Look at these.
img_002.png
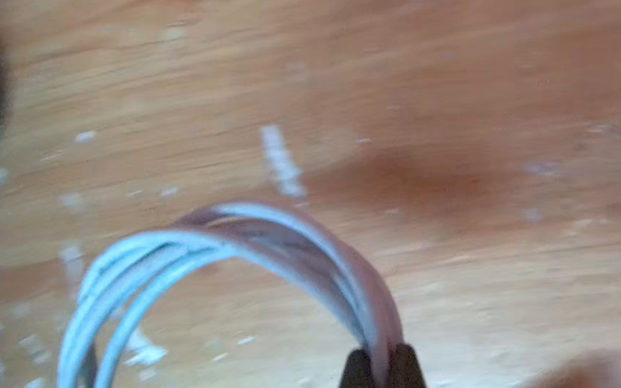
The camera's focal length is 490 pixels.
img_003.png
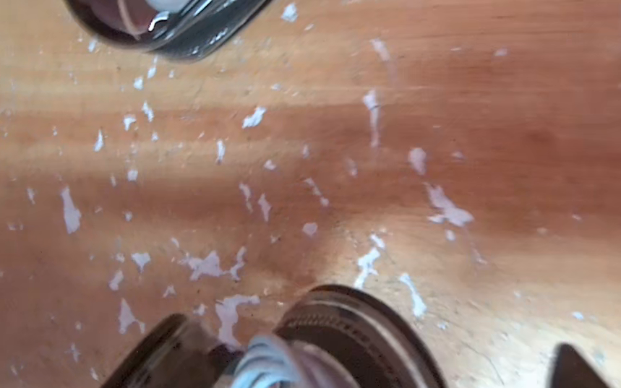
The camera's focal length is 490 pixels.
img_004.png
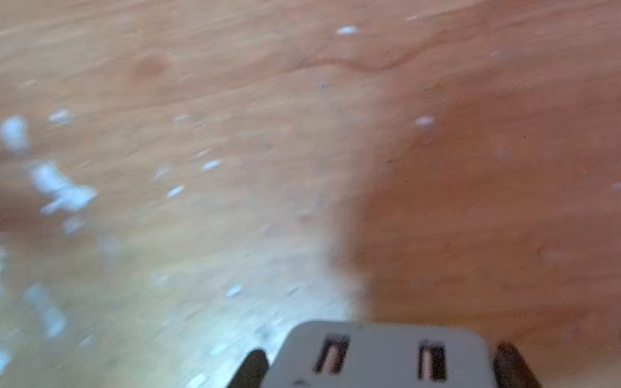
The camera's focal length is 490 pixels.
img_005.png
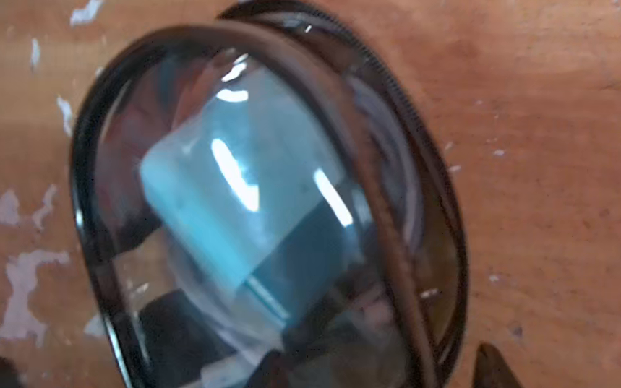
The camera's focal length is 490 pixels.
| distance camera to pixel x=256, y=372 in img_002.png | 20.1 centimeters. |
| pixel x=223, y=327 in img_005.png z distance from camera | 12.7 centimeters. |
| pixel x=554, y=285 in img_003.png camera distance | 17.1 centimeters. |
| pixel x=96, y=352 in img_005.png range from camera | 15.9 centimeters. |
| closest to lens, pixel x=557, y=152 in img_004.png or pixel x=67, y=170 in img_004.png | Pixel x=557, y=152 in img_004.png. |
